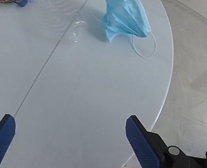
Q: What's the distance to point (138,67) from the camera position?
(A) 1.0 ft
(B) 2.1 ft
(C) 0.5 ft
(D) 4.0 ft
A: A
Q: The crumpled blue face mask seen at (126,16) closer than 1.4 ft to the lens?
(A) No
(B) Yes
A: B
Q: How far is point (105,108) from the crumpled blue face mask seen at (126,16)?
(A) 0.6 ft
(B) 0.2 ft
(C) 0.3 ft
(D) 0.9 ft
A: A
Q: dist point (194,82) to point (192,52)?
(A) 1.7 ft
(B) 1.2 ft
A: B
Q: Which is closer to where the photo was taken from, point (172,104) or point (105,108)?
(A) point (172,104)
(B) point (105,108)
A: B
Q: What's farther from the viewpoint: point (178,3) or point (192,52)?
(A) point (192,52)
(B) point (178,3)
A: B
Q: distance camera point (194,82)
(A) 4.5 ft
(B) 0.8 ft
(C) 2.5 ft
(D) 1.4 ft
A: A
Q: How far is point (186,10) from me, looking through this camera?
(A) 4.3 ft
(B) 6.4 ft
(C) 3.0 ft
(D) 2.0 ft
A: B
